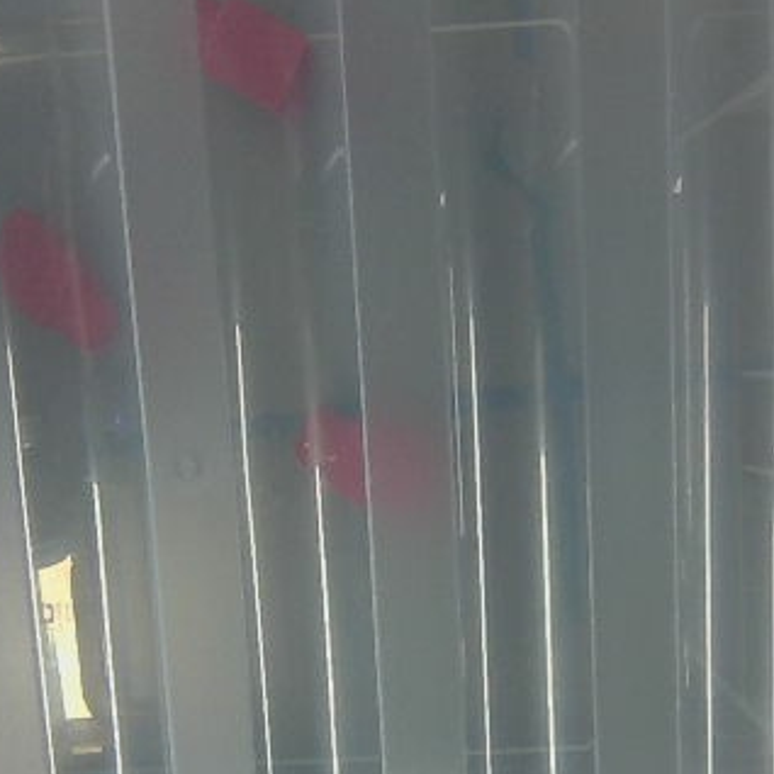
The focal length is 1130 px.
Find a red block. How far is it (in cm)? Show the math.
Pixel: (251, 52)
Endpoints: (198, 23), (297, 76)
Size in pixels = √((297 − 198)² + (76 − 23)²) = 112 px
Physical size ≈ 3.0 cm
Depth = focal length × physical size ÷ size in pixels = 1130 × 3.0 ÷ 112 = 30.3 cm
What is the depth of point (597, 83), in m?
0.30
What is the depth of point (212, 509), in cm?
32.0
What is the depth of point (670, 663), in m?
0.32
